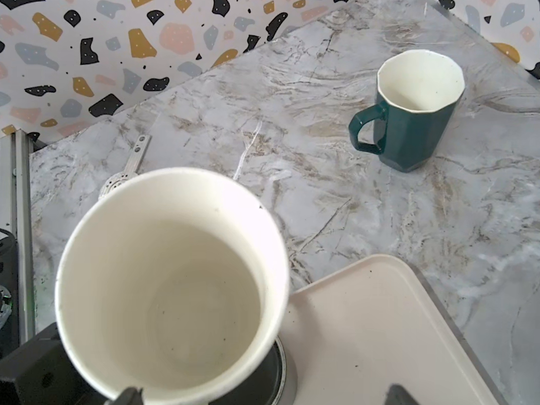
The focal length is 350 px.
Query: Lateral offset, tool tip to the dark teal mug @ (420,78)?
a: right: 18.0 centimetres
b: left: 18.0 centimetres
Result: a
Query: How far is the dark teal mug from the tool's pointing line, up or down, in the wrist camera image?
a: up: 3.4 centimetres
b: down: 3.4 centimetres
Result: a
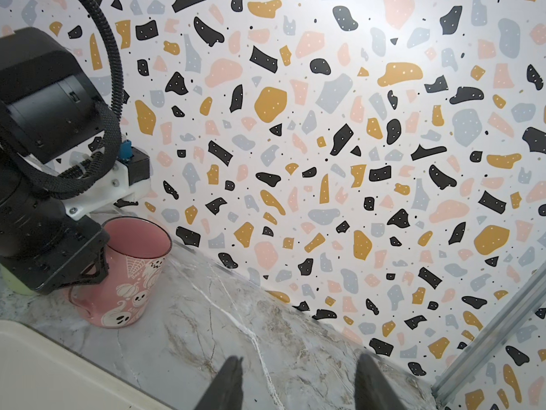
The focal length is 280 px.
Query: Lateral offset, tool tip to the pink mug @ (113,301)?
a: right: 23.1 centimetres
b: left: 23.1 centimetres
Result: b
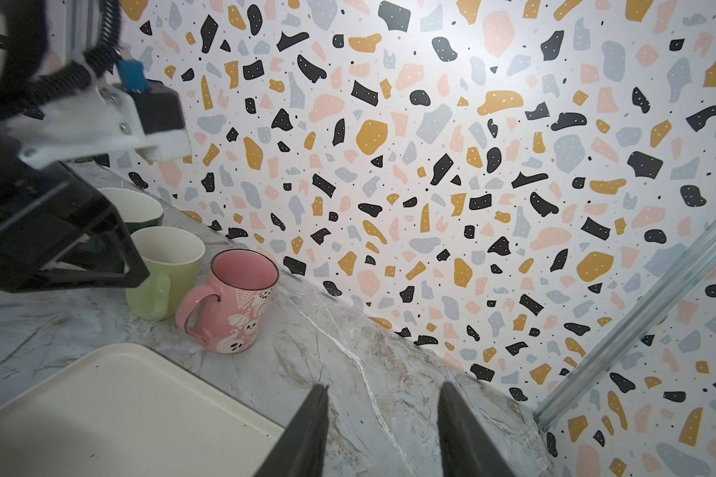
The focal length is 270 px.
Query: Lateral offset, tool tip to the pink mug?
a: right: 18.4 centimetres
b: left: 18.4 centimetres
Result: b
